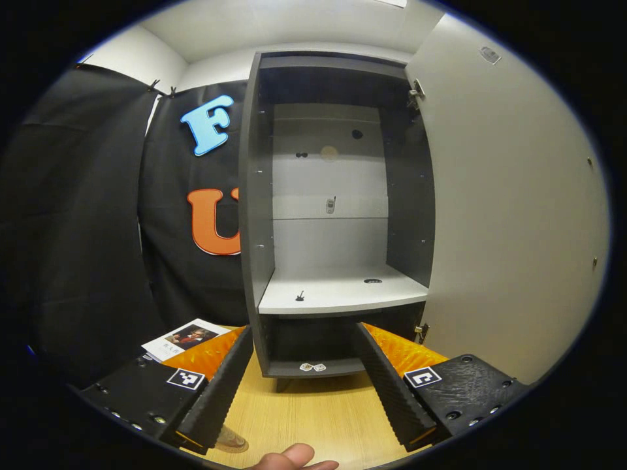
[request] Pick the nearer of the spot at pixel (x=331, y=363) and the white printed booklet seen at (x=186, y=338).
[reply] spot at pixel (x=331, y=363)
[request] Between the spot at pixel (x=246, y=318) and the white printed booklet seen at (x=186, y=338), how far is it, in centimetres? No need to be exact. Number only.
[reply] 34
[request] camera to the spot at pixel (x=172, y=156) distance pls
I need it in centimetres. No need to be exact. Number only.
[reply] 71
